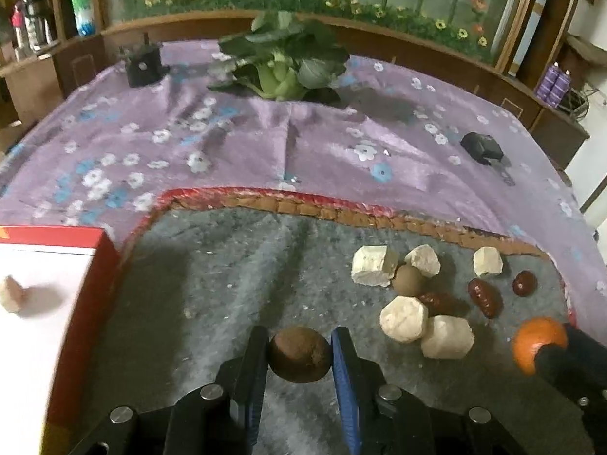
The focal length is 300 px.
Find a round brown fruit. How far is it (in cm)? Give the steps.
Position in the image: (300, 358)
Edge pixels: (300, 325), (300, 383)
Size in pixels = 383 − 325 = 58 px
Physical size ≈ 2.3 cm
Distance from the camera = focal length × physical size ÷ size in pixels = 300 × 2.3 ÷ 58 = 11.9 cm
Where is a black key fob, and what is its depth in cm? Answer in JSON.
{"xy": [483, 146], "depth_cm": 31.2}
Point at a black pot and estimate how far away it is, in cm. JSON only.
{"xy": [144, 64], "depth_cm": 32.9}
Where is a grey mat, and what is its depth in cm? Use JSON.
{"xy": [215, 288], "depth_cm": 18.1}
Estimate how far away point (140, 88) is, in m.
0.35
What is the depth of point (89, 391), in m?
0.13
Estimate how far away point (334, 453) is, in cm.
13.5
